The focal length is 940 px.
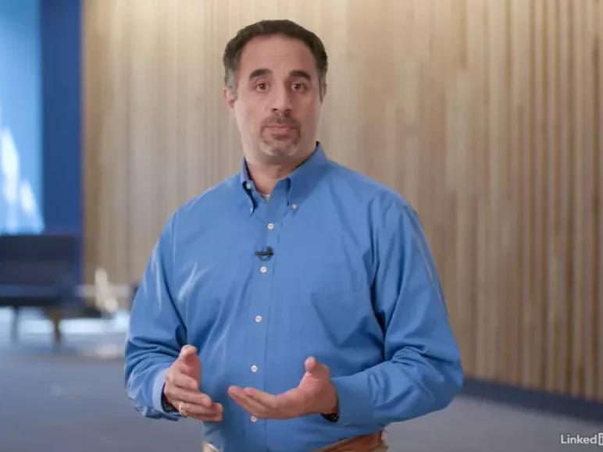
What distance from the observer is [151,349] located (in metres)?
1.62

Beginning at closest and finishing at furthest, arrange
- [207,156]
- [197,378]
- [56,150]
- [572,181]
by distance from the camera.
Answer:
1. [197,378]
2. [572,181]
3. [207,156]
4. [56,150]

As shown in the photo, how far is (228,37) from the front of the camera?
25.3 ft

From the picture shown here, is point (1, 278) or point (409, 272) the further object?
point (1, 278)

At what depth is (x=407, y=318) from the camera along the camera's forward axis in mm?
1478

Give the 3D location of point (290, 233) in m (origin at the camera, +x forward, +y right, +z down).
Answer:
(1.55, -0.02, 0.01)

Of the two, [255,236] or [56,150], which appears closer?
[255,236]

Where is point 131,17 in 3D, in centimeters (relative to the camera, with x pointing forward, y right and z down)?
(903, -164, -202)

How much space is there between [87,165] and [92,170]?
0.41 ft

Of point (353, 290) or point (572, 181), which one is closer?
point (353, 290)

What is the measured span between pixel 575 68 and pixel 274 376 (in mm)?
3980

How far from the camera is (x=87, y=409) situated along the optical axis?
17.8 ft

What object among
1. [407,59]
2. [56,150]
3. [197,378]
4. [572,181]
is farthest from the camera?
[56,150]

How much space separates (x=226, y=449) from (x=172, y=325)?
0.23 metres

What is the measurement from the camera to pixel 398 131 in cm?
610

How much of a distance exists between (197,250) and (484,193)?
424 centimetres

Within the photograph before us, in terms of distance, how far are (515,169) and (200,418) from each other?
169 inches

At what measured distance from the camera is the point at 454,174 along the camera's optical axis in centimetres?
581

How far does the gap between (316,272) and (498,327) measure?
4.26 metres

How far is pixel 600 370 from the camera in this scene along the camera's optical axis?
4.96 metres

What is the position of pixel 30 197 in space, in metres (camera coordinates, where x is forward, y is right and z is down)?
(10.39, -3.02, -0.32)

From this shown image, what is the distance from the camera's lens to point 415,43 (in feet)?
19.7

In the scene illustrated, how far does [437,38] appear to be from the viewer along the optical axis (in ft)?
19.3
